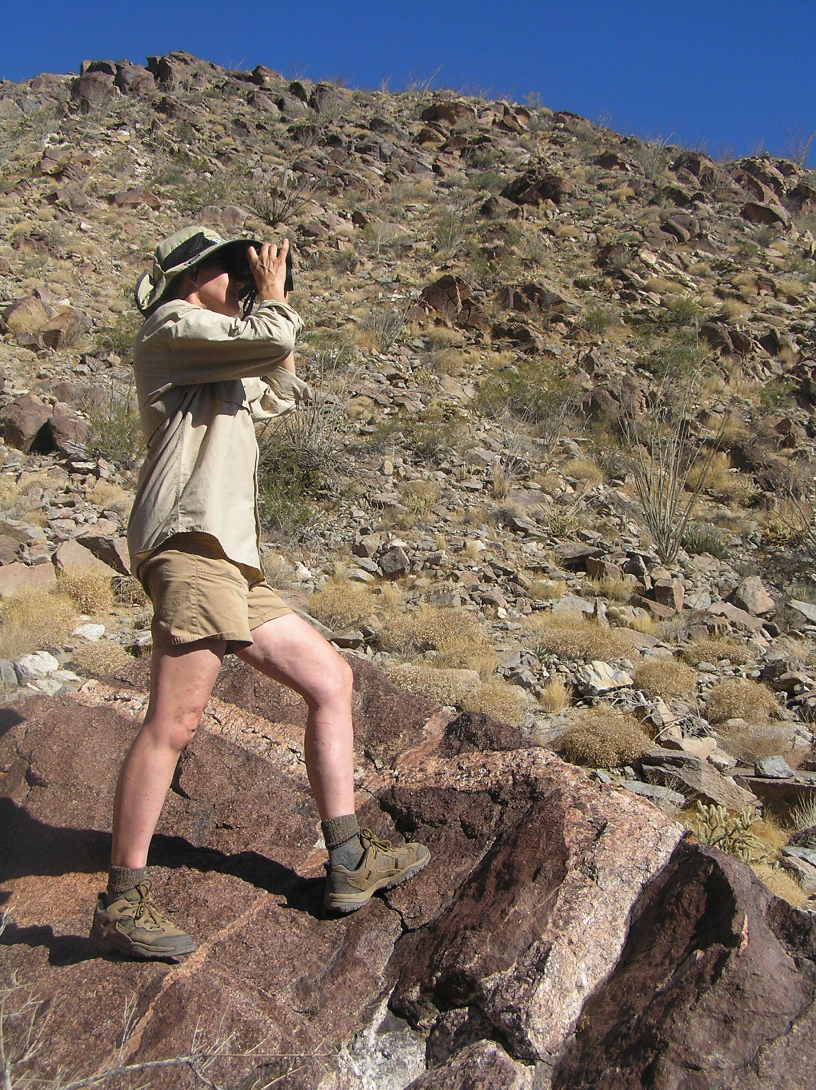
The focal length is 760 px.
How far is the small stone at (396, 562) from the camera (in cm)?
677.0
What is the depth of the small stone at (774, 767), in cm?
394.7
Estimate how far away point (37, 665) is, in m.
4.020
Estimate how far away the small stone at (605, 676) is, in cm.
483.2
